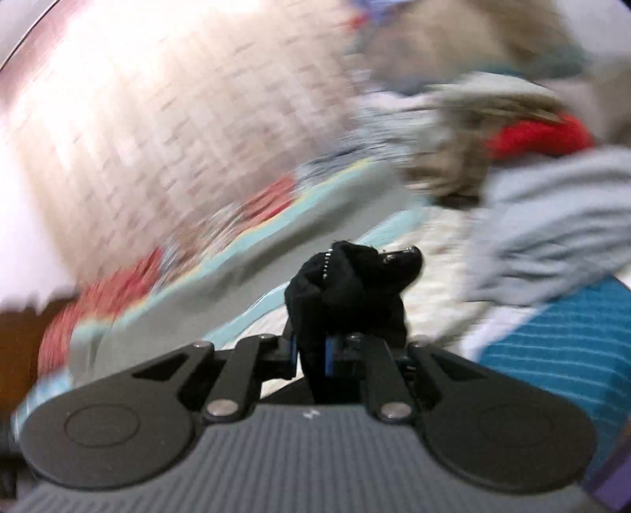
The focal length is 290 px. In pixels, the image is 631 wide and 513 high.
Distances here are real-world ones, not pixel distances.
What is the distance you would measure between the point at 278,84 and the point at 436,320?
142.5cm

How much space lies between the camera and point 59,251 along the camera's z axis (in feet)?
4.708

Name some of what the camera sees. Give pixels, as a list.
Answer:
- pants (347, 292)

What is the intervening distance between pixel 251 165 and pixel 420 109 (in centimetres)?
96.3

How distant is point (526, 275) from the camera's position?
8.89 inches

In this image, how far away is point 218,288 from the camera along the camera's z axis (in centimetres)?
81.0

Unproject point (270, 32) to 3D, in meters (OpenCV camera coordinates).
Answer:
(-0.213, -1.133, 1.220)

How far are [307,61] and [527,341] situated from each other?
1.542m

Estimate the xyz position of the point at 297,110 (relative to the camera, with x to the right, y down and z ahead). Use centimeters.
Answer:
(-7.1, -71.8, 139.4)

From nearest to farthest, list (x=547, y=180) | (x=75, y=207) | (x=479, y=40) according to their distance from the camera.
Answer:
(x=547, y=180) < (x=479, y=40) < (x=75, y=207)

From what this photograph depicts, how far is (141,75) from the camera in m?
1.213

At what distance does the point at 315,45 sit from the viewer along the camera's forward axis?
1.272 metres

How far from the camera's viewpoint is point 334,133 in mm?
1462

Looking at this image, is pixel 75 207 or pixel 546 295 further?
pixel 75 207

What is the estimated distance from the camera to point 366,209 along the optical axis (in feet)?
2.367

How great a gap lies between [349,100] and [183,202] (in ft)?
3.317

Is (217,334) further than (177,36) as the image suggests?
No

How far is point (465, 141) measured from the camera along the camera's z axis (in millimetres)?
370
